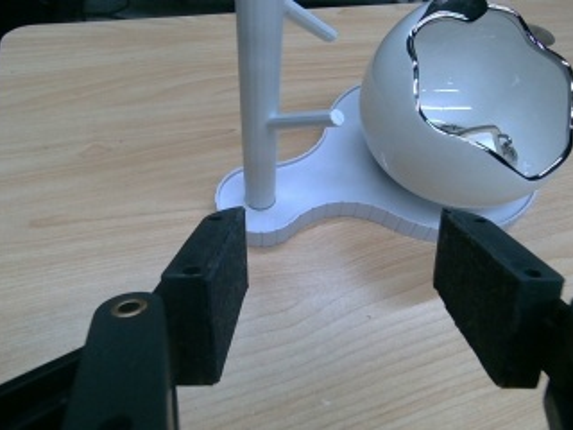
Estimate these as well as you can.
Is the post at (x=258, y=99) more in the foreground than the bowl at (x=471, y=108)?
yes
Say which is nearer to the lens: the spot at pixel (x=88, y=58) or the spot at pixel (x=219, y=337). Reply in plain English.
the spot at pixel (x=219, y=337)
Next: the spot at pixel (x=538, y=101) or the spot at pixel (x=423, y=149), which is closer to the camera? Reply in plain English.
The spot at pixel (x=423, y=149) sits closer.
Kindly provide the distance between the spot at pixel (x=219, y=337) and the post at (x=258, y=99). Give it in m. A rough figure will do. Reply in plain English.
~0.13 m
Report the point-to-point distance between the bowl at (x=471, y=108) and the spot at pixel (x=122, y=203). Give it in m. A rough figure will do. Reply in plain English.
roughly 0.25 m
Need the farther of the spot at pixel (x=20, y=298) and the spot at pixel (x=122, y=203) from the camera. Reply in plain English.
The spot at pixel (x=122, y=203) is farther.
